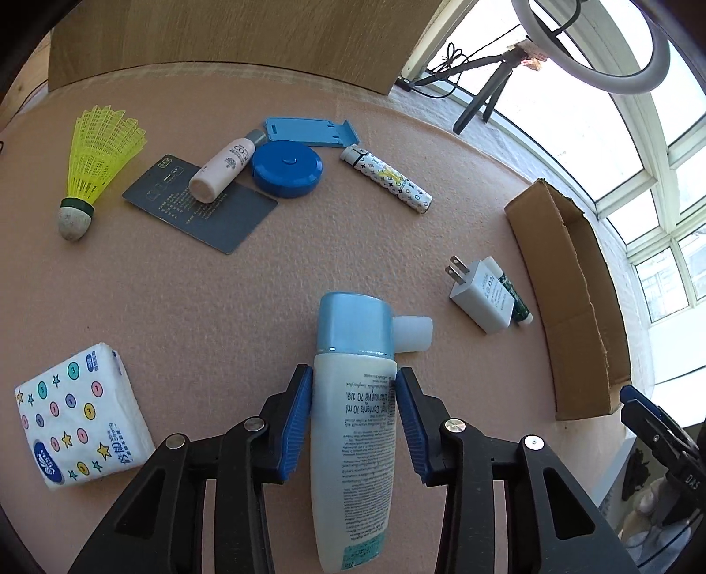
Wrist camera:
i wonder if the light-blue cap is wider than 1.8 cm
Yes.
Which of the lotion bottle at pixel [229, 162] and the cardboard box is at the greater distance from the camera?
The cardboard box.
